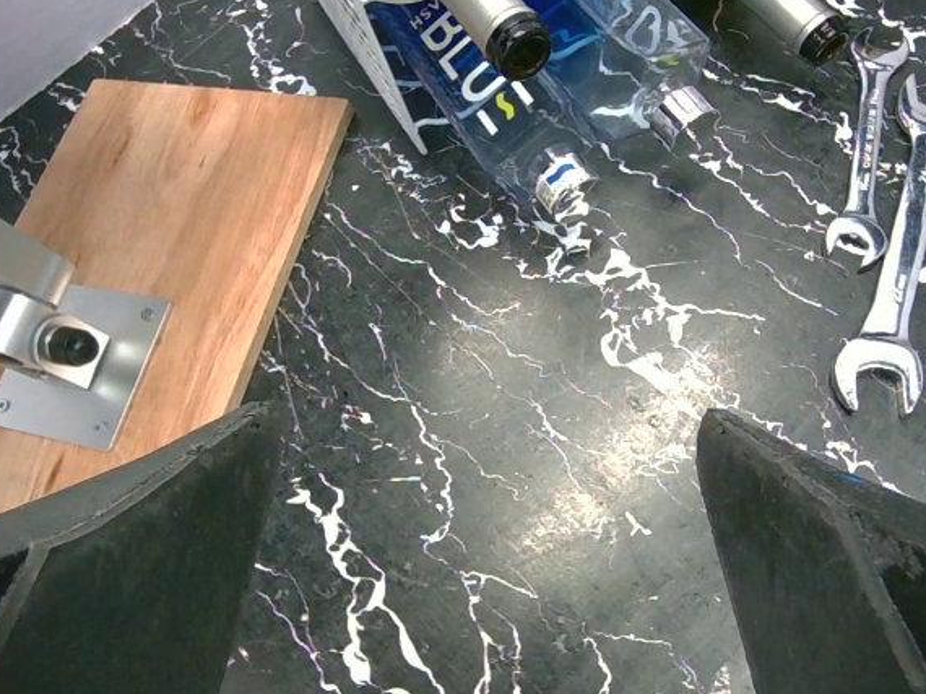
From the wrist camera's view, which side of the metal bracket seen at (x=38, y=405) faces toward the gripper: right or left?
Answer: right
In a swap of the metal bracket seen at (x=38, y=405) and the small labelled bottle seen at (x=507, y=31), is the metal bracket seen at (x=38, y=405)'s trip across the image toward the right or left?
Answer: right
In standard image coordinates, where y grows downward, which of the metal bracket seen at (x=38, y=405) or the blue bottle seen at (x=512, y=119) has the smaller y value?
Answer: the blue bottle
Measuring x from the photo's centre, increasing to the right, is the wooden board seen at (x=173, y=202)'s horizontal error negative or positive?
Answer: negative
